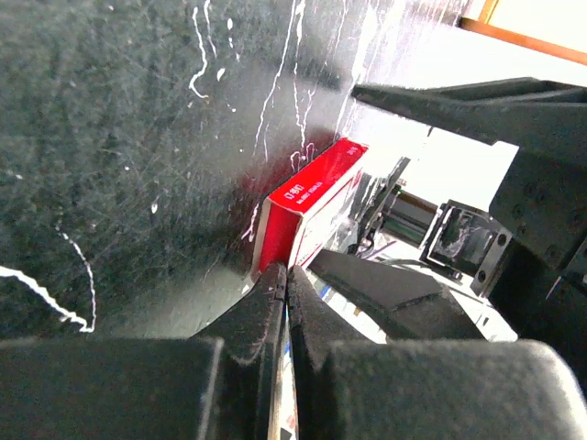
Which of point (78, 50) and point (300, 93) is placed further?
point (300, 93)

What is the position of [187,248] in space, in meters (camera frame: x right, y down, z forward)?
(-0.026, 0.007, 0.098)

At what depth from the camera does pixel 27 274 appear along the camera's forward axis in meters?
0.057

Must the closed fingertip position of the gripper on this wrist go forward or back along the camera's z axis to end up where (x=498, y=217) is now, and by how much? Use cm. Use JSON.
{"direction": "forward", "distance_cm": 2.6}

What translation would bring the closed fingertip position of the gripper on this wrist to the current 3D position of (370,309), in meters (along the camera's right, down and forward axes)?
(0.034, 0.017, 0.010)

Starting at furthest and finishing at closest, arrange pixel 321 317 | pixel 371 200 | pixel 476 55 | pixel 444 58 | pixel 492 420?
pixel 476 55 → pixel 444 58 → pixel 371 200 → pixel 321 317 → pixel 492 420

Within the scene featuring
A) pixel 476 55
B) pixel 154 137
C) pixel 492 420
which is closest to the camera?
pixel 492 420

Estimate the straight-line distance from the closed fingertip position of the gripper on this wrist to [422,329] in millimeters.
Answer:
57

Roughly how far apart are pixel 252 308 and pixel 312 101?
7.1 centimetres

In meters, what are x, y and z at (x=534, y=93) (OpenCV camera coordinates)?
(0.095, -0.050, 0.155)

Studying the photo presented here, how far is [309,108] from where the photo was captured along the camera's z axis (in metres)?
0.131

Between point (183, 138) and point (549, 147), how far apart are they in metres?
0.103

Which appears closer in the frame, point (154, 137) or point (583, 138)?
point (154, 137)

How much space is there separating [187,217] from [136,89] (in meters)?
0.036

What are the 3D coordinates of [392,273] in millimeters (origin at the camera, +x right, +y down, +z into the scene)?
(46, 25, 186)

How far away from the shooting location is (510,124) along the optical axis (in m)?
0.120

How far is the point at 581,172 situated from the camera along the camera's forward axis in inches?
5.45

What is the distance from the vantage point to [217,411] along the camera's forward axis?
0.034 m

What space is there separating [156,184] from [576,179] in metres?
0.142

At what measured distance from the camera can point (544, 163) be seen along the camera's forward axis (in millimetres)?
156

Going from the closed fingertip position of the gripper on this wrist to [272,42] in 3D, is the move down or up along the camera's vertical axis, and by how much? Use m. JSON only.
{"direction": "up", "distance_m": 0.060}

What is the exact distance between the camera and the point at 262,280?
119 millimetres

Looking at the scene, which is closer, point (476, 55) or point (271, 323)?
point (271, 323)

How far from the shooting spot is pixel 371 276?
177 millimetres

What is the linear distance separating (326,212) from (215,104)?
7.9 cm

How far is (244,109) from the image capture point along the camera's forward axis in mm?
93

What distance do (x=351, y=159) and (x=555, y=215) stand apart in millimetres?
79
